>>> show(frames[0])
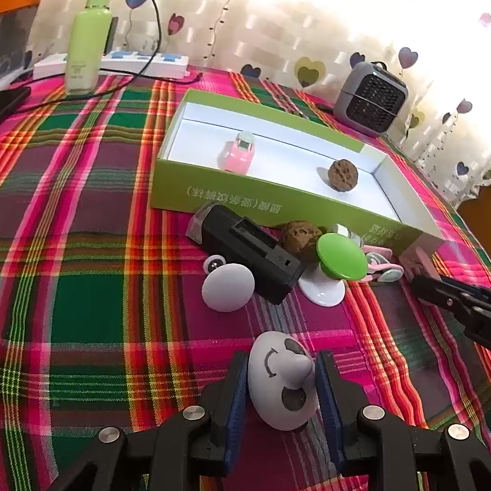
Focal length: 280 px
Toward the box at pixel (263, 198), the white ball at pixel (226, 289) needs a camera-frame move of 0.6 in right, 2.2 in up and 1.6 in forward.
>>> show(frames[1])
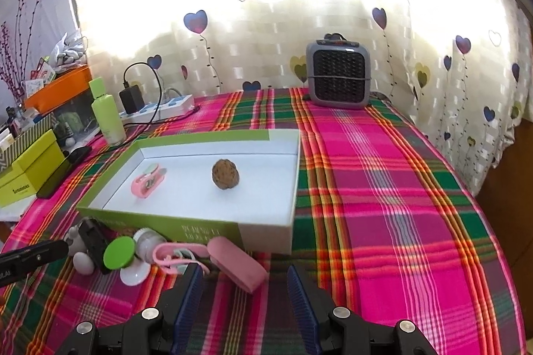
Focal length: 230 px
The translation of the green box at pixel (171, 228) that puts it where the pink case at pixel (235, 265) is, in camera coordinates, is 2.3 in right, 0.9 in down and 1.4 in back.
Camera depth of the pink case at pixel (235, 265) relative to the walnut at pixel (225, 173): closer.
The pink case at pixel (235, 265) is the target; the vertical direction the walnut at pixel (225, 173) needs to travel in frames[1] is down.
